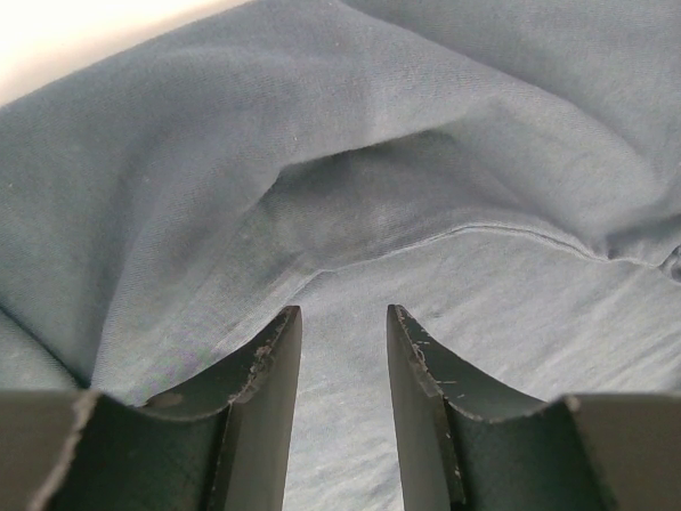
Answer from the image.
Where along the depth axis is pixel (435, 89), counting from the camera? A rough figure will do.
14 cm.
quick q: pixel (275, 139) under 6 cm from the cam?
No.
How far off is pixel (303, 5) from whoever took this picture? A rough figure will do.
13 cm.
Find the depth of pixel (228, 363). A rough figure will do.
10 cm.
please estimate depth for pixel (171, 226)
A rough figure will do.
14 cm.
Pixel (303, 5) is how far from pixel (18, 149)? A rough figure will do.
9 cm.
